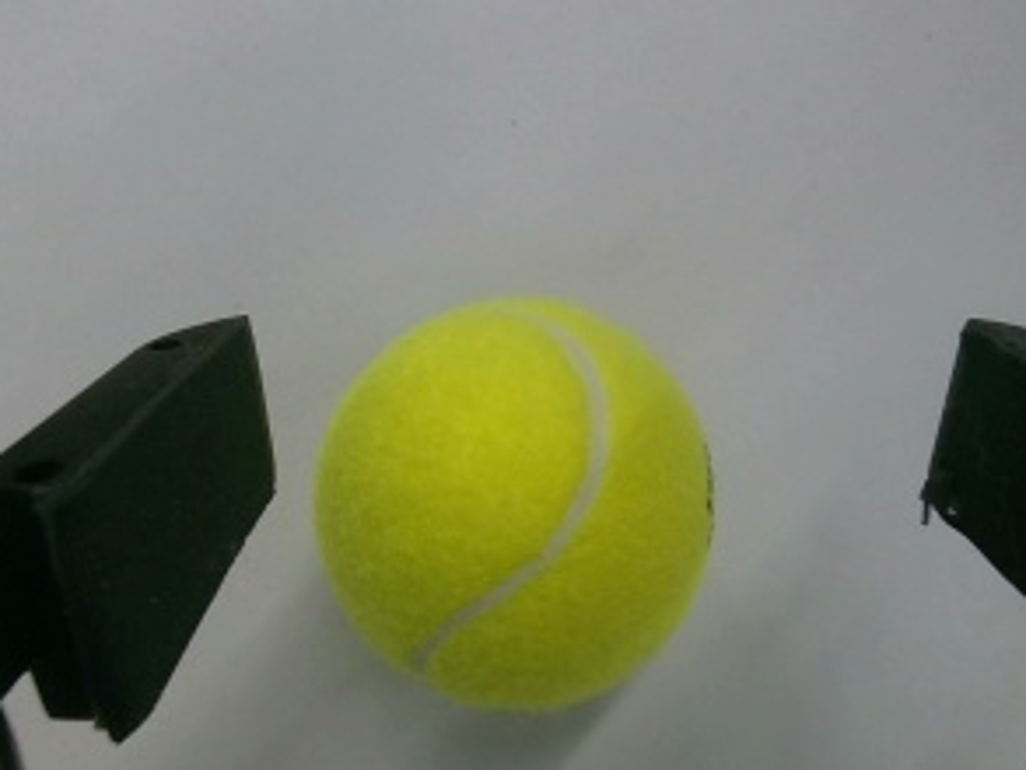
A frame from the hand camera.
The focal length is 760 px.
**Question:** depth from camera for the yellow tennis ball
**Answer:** The camera is 9.8 cm from the yellow tennis ball.

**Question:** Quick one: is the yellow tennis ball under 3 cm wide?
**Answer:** No.

